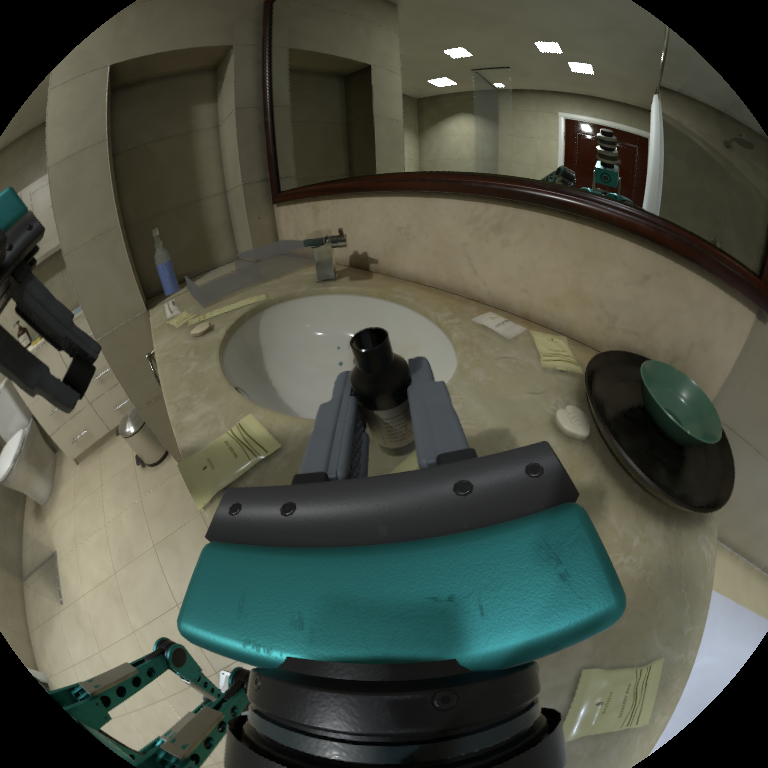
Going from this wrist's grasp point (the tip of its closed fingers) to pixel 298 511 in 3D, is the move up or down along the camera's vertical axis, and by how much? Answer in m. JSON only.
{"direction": "down", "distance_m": 0.031}

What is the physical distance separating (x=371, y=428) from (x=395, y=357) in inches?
1.69

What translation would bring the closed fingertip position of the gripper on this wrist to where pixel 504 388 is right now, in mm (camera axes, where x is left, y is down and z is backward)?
(-149, 5, -168)

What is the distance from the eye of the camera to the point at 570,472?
222 mm

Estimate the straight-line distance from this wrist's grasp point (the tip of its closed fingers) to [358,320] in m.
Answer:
0.515

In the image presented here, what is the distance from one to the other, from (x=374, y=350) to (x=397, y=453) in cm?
7.2

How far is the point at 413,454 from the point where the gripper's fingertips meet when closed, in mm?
119

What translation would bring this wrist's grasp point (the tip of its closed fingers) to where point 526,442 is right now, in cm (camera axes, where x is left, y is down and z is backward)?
(-14.7, 6.0, -10.3)

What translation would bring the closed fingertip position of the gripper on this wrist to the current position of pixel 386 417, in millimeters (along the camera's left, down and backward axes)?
(0, 15, 22)

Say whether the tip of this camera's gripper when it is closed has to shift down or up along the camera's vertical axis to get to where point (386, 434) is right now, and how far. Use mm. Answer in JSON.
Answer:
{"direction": "down", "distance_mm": 25}

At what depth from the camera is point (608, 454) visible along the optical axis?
0.752 ft

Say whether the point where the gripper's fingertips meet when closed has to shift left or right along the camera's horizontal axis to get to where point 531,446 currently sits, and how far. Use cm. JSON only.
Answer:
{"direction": "right", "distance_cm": 3.6}

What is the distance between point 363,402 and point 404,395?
0.019 m

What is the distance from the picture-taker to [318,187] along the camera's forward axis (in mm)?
632

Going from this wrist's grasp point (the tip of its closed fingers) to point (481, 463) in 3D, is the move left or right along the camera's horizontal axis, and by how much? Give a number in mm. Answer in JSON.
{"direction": "right", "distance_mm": 22}

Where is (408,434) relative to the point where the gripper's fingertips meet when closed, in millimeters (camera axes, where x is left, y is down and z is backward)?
(-12, 26, 7)

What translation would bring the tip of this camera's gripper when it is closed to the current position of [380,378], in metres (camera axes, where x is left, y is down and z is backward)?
(0.003, -0.003, 0.034)

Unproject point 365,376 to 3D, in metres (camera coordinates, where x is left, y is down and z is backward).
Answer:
(0.008, -0.003, -0.121)

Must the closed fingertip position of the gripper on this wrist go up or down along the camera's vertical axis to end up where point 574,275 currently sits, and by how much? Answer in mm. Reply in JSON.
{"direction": "up", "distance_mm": 181}

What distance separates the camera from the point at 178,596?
2.071ft
